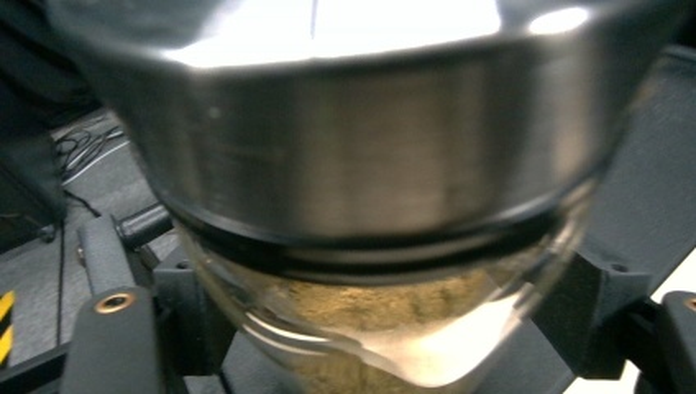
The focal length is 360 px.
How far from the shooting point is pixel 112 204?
1441 millimetres

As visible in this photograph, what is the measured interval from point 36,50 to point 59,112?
0.290 meters

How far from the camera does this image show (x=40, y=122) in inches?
66.02

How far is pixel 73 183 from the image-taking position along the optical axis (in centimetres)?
154.7

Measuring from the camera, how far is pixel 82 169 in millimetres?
1603

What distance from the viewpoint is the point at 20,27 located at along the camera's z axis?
146.6 cm

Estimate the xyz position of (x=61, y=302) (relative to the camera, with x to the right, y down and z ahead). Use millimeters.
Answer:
(-957, 352, 1179)

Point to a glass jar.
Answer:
[386,247]

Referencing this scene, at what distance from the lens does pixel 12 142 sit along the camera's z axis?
1295mm

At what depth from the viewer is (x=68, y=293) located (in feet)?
3.941

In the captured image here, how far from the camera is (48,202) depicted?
1.319 meters

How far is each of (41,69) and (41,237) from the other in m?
0.779

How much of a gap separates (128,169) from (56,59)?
23.34 inches

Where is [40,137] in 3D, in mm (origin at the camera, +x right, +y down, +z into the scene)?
(-1376, -270, 1579)
